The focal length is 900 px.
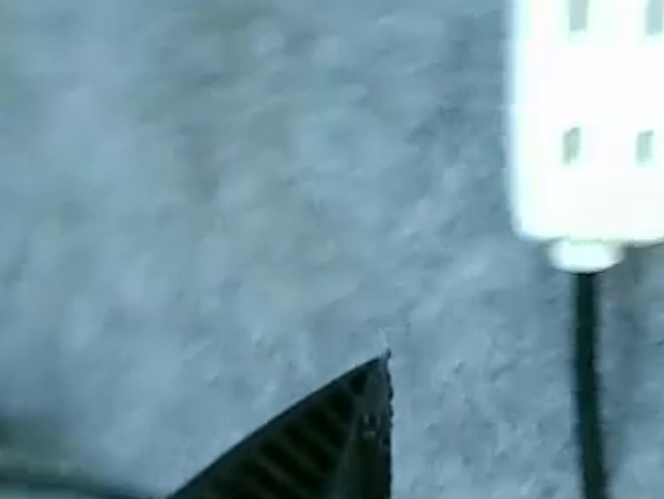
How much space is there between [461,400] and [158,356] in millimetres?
64

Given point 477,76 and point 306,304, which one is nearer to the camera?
point 477,76

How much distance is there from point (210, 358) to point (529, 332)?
6.6 centimetres

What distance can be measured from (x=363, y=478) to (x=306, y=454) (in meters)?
0.012

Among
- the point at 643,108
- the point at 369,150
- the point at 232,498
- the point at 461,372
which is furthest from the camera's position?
the point at 461,372

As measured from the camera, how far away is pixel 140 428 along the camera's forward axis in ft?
0.665

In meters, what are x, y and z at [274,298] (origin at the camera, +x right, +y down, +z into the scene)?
(-0.011, 0.010, 0.182)

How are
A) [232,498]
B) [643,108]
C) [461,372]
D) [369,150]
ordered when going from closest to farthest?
1. [232,498]
2. [643,108]
3. [369,150]
4. [461,372]

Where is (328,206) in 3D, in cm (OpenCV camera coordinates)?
(-0.1, -0.8, 17.2)

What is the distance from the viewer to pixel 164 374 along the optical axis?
0.195 meters

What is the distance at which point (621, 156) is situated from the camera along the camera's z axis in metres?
0.144

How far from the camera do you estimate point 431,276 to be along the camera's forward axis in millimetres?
177

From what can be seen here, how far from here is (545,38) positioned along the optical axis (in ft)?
0.448

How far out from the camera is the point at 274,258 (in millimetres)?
178

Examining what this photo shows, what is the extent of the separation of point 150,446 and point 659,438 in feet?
0.366

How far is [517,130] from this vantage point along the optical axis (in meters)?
0.146

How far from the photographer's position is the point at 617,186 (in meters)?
0.147

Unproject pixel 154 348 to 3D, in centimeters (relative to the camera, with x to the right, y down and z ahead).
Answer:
(-3.6, 2.0, 19.2)

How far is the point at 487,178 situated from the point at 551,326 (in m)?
0.036

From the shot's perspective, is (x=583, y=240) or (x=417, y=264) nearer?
(x=583, y=240)

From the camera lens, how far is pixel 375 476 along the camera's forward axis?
12.1 centimetres

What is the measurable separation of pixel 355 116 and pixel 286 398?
0.065 m
